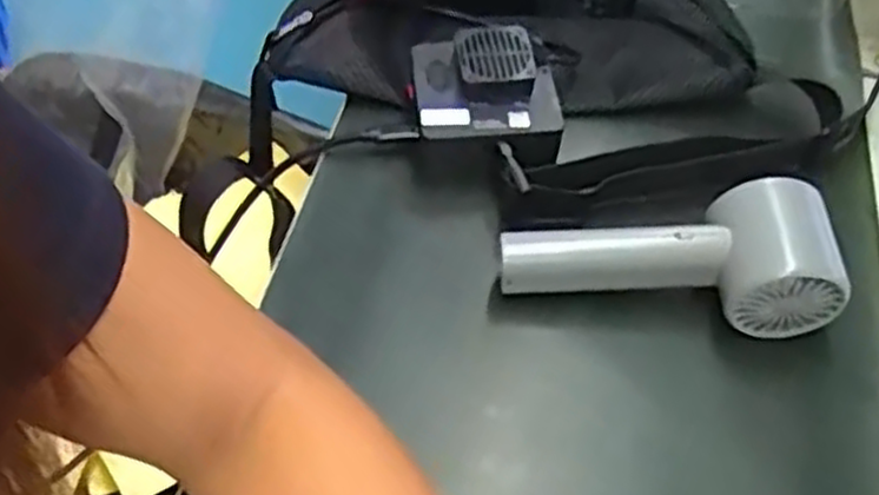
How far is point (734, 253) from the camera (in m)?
0.400
